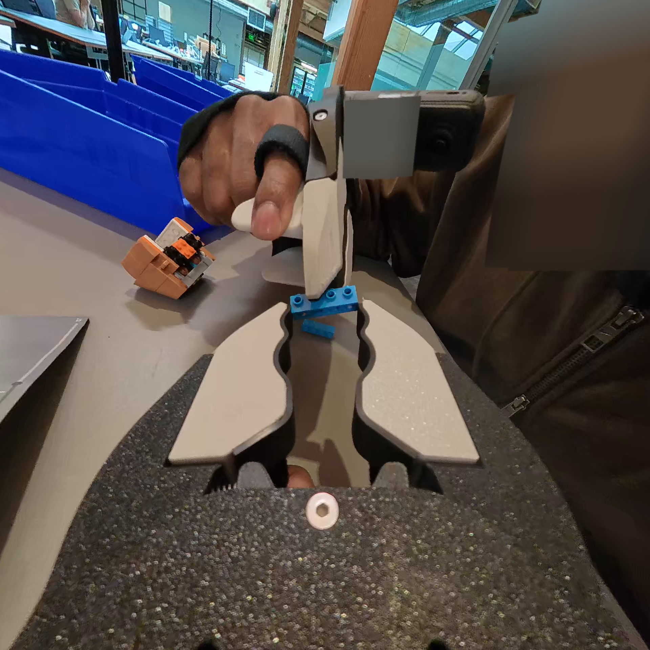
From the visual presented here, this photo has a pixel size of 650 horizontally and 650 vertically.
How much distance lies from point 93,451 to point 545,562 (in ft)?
0.614

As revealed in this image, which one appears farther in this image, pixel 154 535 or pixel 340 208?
pixel 340 208

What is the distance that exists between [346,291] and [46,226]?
32.3 cm

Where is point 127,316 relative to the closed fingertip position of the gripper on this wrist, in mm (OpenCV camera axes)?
(-156, 3, 71)

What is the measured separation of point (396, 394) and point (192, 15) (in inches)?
286.88

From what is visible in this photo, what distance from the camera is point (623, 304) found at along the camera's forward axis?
173mm

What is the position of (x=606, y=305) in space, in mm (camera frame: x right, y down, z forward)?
(189, -13, 183)

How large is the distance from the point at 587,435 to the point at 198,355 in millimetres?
287

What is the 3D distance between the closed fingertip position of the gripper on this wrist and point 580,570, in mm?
119

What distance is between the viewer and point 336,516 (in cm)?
5.0

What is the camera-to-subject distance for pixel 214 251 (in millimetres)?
327

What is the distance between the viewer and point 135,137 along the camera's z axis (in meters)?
0.244

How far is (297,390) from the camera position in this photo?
213 millimetres

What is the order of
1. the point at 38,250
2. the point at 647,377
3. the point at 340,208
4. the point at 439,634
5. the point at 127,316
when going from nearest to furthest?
the point at 439,634 < the point at 340,208 < the point at 647,377 < the point at 127,316 < the point at 38,250

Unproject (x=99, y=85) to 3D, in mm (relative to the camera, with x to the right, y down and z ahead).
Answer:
(-341, -361, 411)

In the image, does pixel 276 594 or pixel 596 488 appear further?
pixel 596 488

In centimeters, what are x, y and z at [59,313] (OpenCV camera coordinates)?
(-19.3, -0.8, 19.8)

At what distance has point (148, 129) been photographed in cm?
43.3

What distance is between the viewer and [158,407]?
2.93 inches

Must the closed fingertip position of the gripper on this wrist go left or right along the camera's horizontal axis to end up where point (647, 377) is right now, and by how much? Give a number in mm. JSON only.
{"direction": "right", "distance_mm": 199}

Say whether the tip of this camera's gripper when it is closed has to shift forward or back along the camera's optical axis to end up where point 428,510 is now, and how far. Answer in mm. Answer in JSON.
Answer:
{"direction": "back", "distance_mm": 94}

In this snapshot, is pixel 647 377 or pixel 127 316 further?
pixel 127 316

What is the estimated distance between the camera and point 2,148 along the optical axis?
0.297 meters

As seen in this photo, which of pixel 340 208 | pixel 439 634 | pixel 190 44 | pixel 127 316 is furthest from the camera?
pixel 190 44

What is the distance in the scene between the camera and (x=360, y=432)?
73 millimetres

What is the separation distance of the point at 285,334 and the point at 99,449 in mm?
129

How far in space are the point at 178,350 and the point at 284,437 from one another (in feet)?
0.545
